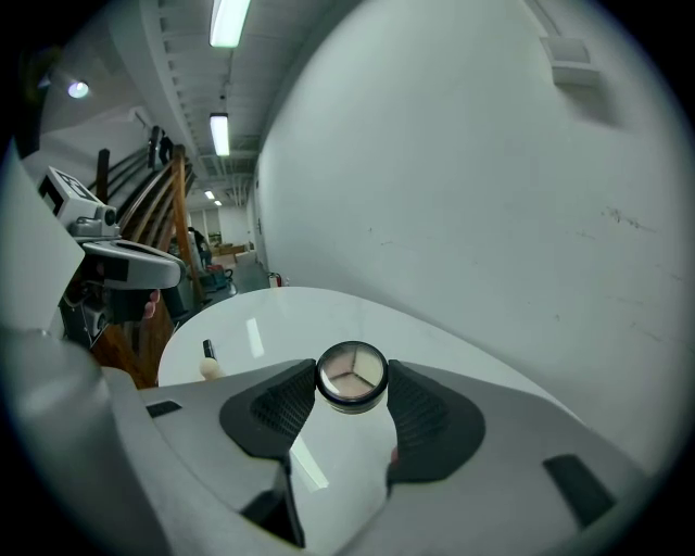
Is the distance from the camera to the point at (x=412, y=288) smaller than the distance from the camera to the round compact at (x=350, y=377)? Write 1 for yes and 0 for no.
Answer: 0
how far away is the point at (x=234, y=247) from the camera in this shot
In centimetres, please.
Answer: 405.3
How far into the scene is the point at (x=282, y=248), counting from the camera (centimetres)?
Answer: 160.5
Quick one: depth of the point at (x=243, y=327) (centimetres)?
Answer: 38.8
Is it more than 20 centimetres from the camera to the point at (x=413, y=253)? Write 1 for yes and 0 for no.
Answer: 1
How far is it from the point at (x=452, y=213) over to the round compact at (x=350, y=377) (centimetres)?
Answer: 37.6
